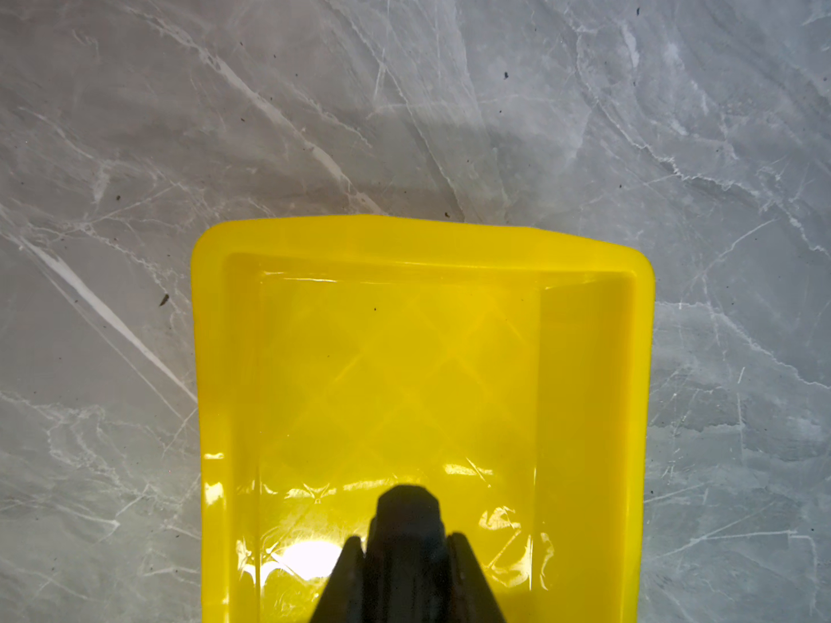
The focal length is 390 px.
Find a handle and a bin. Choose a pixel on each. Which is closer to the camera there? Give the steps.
Handle: at (409, 554), depth ≈ 8.0 cm
Bin: at (406, 238), depth ≈ 14.1 cm
Compare the depths: 8.0 < 14.1
Closer to the camera: handle
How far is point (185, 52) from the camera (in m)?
0.19
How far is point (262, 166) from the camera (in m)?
0.20
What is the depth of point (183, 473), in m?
0.20
